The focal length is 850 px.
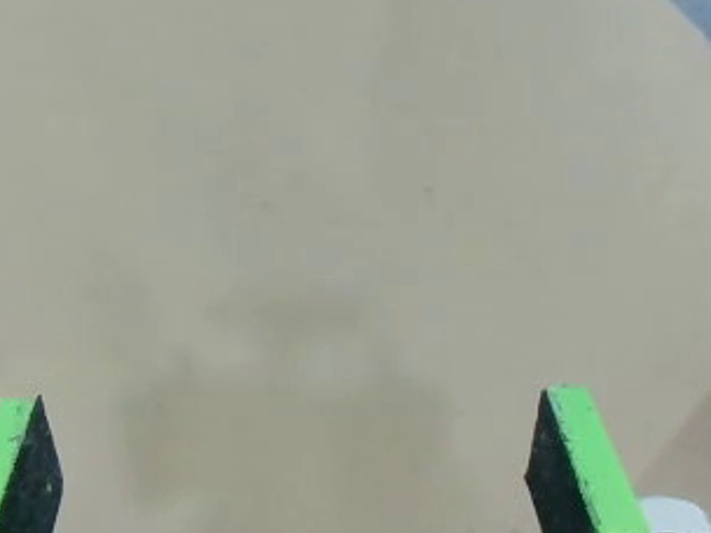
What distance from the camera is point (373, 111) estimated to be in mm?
470

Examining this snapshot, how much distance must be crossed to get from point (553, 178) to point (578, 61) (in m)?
0.076

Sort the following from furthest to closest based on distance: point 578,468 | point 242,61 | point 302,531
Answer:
point 242,61 > point 302,531 > point 578,468

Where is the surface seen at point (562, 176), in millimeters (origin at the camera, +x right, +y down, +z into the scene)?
(119, -50, 477)

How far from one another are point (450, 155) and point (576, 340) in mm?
126

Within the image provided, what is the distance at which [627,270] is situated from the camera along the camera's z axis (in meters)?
0.475

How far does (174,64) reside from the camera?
461 mm

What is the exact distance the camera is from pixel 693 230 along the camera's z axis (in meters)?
0.483

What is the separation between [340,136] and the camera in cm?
46.6

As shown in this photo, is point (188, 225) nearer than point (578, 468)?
No

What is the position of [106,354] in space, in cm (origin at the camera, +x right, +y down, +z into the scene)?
(-13.2, 4.8, 43.8)

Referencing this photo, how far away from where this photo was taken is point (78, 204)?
1.463 ft

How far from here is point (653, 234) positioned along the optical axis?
47.9 cm

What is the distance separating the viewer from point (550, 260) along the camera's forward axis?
47.0cm

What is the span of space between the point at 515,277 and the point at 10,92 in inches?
11.97

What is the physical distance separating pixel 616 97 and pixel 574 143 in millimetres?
43

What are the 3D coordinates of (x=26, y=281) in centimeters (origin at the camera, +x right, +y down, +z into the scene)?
(-17.8, 1.1, 43.8)

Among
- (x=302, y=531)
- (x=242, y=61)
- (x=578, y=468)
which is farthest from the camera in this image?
(x=242, y=61)

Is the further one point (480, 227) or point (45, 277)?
point (480, 227)

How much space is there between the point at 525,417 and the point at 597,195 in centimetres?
13.4

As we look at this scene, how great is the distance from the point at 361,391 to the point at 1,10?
302mm

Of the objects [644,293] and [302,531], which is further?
[644,293]

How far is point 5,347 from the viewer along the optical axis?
1.417 ft
